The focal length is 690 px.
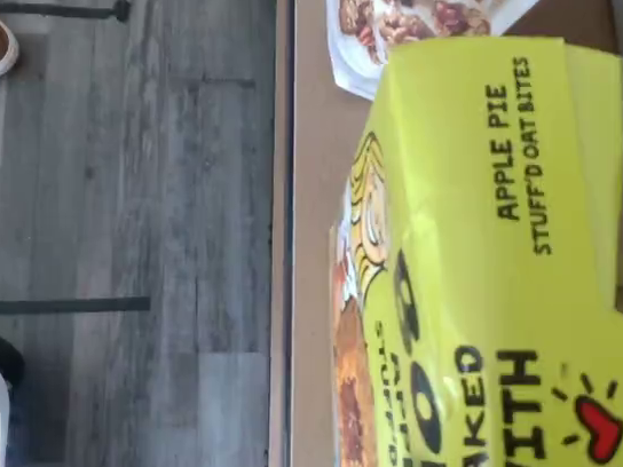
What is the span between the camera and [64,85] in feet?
3.483

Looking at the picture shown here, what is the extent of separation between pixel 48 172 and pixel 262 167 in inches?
12.27

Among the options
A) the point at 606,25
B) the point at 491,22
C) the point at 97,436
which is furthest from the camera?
the point at 97,436

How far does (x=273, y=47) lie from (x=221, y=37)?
82mm

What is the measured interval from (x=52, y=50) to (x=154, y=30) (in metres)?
0.156

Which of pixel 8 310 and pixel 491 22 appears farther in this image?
pixel 8 310

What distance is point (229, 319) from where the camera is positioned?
0.991 m

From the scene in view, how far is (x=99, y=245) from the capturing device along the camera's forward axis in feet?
3.293

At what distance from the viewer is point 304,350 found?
273 mm

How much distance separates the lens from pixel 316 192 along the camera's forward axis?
0.290m

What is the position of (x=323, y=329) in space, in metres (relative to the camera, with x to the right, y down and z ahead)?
(0.005, 0.038, 0.276)

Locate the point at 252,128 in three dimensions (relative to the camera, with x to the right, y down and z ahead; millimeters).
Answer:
(-91, -161, 1068)

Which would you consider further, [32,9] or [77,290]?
[32,9]

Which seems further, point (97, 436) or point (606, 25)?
point (97, 436)

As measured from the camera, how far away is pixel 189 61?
3.567ft

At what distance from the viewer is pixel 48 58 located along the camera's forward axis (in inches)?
42.15

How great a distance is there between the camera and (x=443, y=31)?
0.233m

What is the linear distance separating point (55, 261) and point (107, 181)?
137 millimetres

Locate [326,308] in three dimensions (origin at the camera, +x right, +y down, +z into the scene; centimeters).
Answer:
(0.6, 3.0, 27.8)

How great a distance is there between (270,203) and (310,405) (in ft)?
2.565

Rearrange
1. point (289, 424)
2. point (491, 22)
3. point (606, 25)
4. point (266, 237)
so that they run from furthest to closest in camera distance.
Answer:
point (266, 237) → point (606, 25) → point (289, 424) → point (491, 22)

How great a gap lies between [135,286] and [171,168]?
184mm

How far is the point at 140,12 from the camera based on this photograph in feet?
3.617
